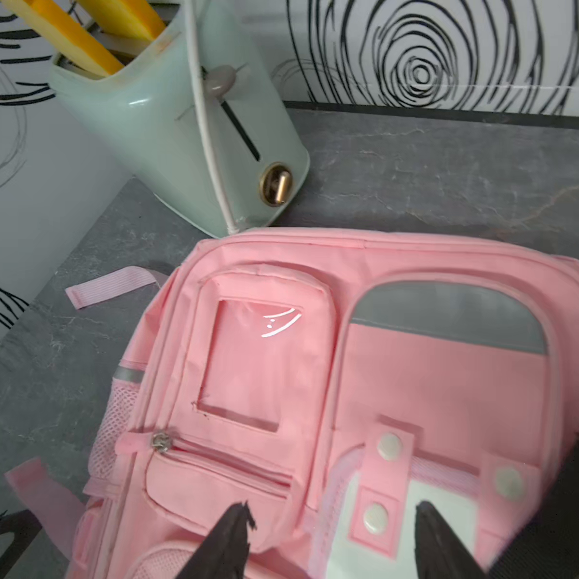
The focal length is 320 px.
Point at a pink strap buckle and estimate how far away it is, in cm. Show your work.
Location: (372, 529)
Opposite edges: (359, 486), (405, 494)
Size in the image = √((405 − 359)² + (494 − 486)²) = 47 px
True size ≈ 2.4 cm
Distance = focal length × true size / size in the image = 320 × 2.4 / 47 = 16.3 cm
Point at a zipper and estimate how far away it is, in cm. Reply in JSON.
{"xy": [192, 455], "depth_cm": 21.2}
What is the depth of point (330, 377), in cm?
20.4
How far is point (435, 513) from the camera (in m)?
0.086
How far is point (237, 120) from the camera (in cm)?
25.3
